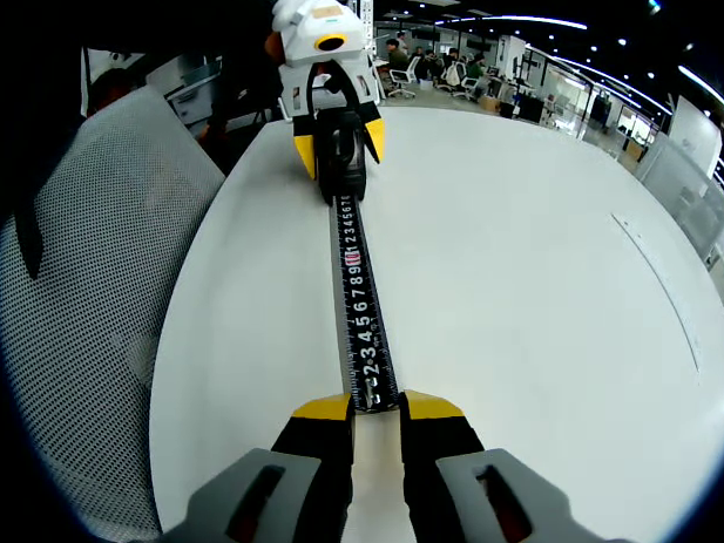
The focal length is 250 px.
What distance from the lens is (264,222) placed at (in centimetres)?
23.0

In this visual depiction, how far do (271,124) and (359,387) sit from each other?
580 mm

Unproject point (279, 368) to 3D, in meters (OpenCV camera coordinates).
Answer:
(-0.050, 0.059, 0.137)

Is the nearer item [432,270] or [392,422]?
[392,422]

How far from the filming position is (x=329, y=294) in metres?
0.17

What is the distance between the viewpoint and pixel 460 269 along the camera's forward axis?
0.18 meters

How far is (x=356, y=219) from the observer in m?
0.20

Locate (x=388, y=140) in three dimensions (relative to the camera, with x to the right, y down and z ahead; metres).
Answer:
(0.041, -0.209, 0.355)

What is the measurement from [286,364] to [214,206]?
22.7 centimetres

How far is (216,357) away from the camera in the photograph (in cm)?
14.1

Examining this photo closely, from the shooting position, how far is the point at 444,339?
0.477ft

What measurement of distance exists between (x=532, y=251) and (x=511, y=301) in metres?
0.07

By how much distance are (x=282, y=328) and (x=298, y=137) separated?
0.599 ft

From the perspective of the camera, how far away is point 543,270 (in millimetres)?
176

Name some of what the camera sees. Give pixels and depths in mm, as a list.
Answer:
- case (342, 160): 210 mm

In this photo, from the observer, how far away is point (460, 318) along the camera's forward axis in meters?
0.15

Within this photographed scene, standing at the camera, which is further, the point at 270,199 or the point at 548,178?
the point at 548,178

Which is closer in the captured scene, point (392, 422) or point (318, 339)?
point (392, 422)
